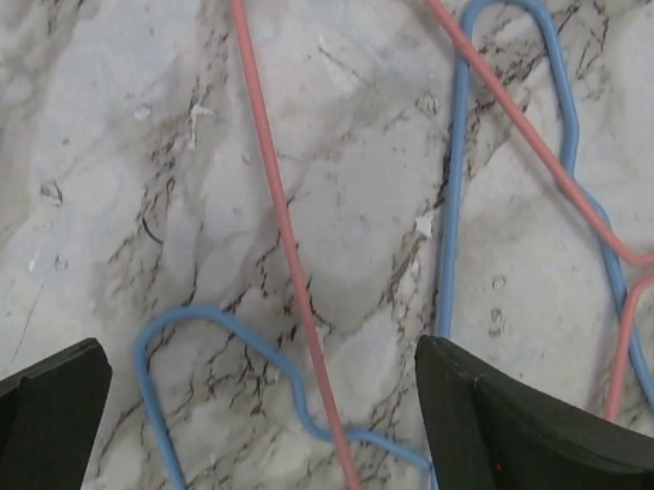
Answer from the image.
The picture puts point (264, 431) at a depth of twenty centimetres.
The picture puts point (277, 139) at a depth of twenty centimetres.
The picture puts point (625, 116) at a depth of twenty-two centimetres.
